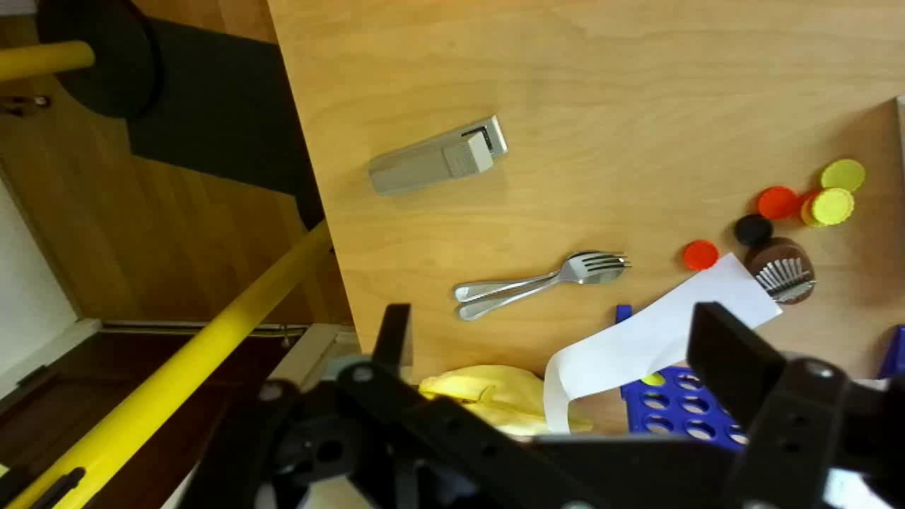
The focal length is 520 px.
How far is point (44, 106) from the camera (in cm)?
156.7
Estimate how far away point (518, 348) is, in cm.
61.9
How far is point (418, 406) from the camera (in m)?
0.096
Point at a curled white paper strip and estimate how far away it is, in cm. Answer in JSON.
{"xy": [658, 331], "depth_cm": 52.6}
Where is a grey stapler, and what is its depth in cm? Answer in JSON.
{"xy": [431, 158], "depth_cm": 48.8}
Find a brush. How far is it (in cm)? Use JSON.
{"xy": [782, 272], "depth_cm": 48.1}
